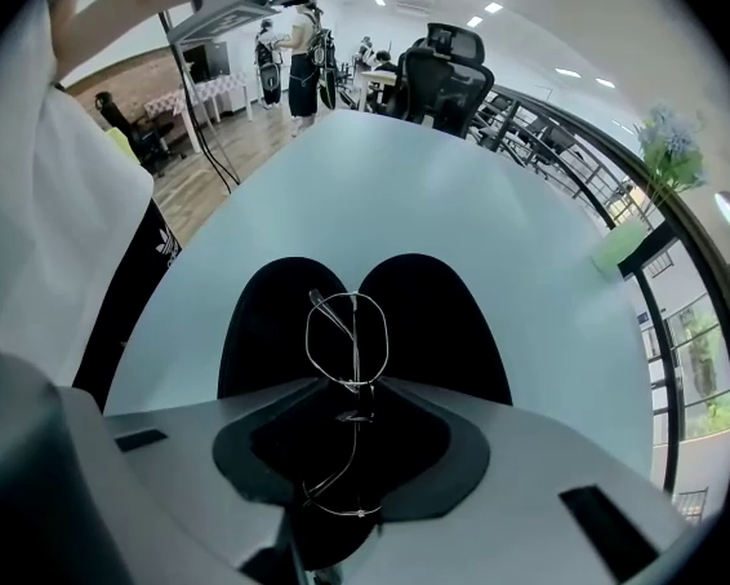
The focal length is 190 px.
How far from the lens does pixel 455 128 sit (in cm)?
83.4

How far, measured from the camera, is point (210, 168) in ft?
4.109

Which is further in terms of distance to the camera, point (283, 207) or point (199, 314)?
point (283, 207)

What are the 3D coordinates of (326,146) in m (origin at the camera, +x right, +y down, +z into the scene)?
(-0.057, -0.224, 0.251)

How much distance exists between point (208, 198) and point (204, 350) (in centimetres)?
161.1

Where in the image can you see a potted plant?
(664,140)

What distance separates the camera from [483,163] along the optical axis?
0.304m

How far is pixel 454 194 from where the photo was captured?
23.1 cm

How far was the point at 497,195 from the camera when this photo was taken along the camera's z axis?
25.1 cm

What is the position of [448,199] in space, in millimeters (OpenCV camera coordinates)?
(107, -117, 223)

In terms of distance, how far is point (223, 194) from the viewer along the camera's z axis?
113.3 cm

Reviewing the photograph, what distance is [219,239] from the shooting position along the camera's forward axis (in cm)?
15.5

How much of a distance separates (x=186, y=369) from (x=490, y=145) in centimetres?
186.2

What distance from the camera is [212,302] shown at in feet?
0.426

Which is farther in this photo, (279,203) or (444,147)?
(444,147)

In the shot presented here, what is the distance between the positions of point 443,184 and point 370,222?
141 mm

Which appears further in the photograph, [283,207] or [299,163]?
[299,163]

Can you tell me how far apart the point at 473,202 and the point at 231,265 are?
293 mm
